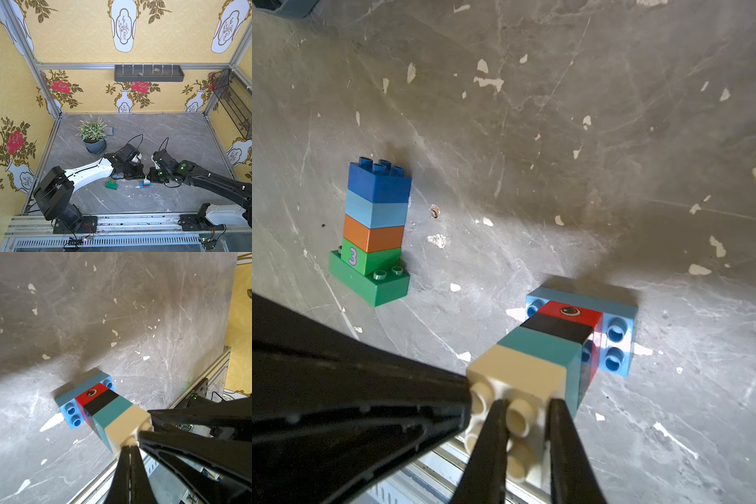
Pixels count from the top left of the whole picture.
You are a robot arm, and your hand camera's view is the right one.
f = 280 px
For a student exercise: find the displacement, in the gripper frame, from the fingertips to the white brick at (517, 378). [cm] Answer: 0.2 left, then 1.6 up, then 0.0 back
